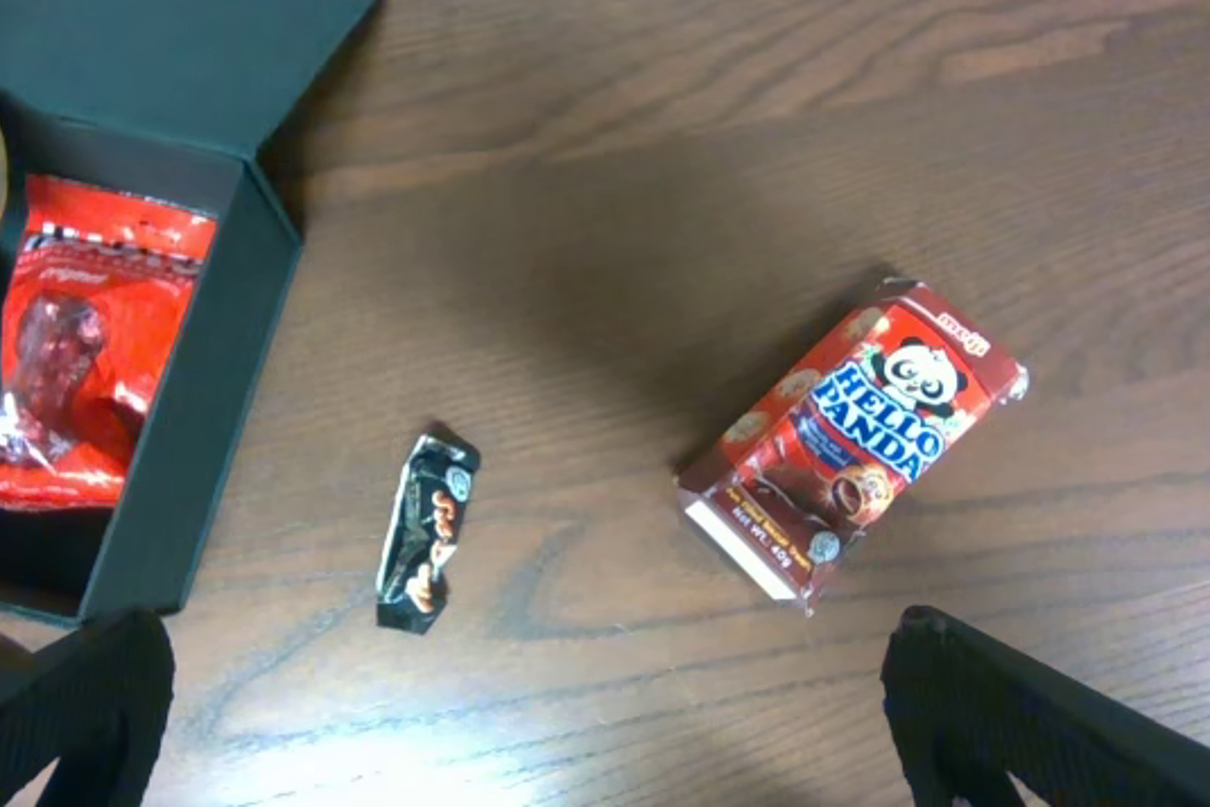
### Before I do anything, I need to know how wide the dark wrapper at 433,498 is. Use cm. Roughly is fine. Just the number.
3

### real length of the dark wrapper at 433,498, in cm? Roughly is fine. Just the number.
8

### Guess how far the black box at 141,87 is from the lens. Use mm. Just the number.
290

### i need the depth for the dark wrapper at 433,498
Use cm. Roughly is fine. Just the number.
31

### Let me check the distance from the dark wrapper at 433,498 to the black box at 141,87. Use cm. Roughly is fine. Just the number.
20

